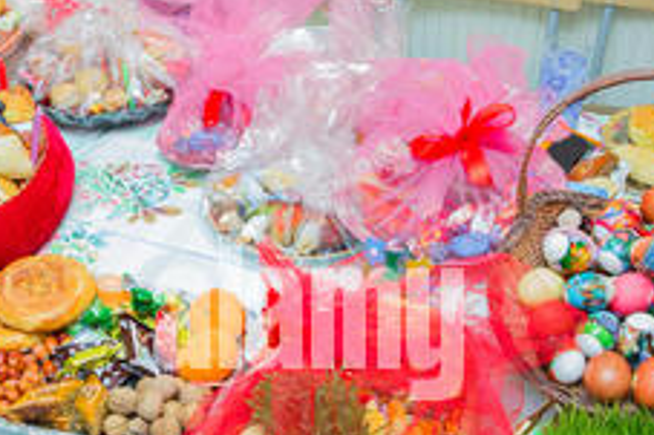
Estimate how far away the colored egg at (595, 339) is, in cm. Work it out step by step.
Endpoints: (574, 339), (615, 339)
Real size ≈ 4.5 cm
Size in pixels = 615 − 574 = 41 px
Focal length ≈ 950 px
Depth = focal length × real size / size in pixels = 950 × 4.5 / 41 = 104.3 cm
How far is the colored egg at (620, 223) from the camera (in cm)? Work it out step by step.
Endpoints: (592, 221), (642, 221)
Real size ≈ 6.1 cm
Size in pixels = 642 − 592 = 50 px
Depth = focal length × real size / size in pixels = 950 × 6.1 / 50 = 115.9 cm
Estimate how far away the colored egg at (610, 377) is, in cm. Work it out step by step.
Endpoints: (607, 351), (607, 403)
Real size ≈ 5.4 cm
Size in pixels = 403 − 351 = 52 px
Depth = focal length × real size / size in pixels = 950 × 5.4 / 52 = 98.7 cm
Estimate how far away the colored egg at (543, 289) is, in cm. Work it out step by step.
Endpoints: (516, 286), (564, 286)
Real size ≈ 5.6 cm
Size in pixels = 564 − 516 = 48 px
Depth = focal length × real size / size in pixels = 950 × 5.6 / 48 = 110.8 cm
